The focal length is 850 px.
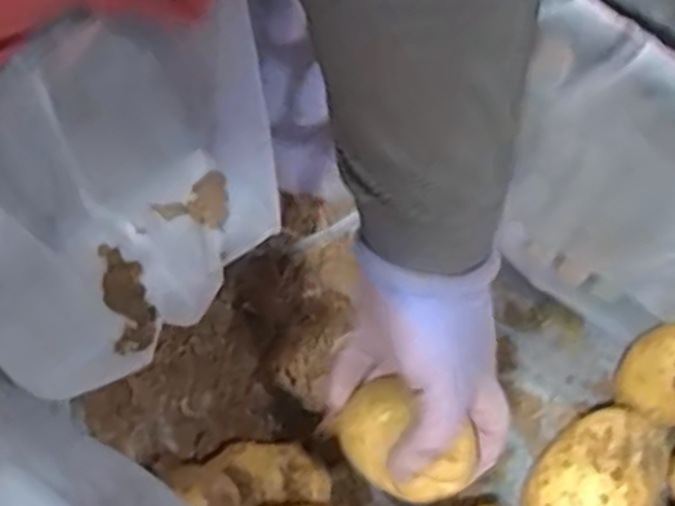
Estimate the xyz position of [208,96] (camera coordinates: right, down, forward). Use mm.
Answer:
(-74, -89, 489)

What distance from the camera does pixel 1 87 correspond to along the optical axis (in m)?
0.376

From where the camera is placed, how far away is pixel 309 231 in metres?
0.616

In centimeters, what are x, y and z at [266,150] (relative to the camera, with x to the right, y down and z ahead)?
(-4.3, -6.1, 51.5)

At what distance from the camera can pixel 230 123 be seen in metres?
0.500

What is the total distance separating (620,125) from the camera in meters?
0.400

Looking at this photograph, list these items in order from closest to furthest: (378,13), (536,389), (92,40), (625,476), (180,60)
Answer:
1. (378,13)
2. (92,40)
3. (180,60)
4. (625,476)
5. (536,389)

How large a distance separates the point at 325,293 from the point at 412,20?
30.9 centimetres

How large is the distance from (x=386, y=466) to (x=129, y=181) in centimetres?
21.3

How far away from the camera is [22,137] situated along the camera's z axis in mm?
408

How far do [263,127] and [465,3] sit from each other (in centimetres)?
21.6

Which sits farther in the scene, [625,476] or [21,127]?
[625,476]

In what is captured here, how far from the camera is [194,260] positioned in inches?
20.05

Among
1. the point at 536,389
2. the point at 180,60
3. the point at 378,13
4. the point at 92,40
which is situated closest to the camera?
the point at 378,13

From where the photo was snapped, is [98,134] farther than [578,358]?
No

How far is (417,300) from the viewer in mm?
414

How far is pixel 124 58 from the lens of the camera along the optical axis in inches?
17.18

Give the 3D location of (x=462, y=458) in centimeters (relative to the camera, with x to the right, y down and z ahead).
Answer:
(6.6, 10.8, 43.9)

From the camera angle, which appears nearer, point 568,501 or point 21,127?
point 21,127

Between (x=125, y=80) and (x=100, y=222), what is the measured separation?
0.079 metres

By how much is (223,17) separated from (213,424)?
0.847 ft

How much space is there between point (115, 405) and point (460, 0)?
36.6 cm

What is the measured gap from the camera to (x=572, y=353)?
59.4 centimetres
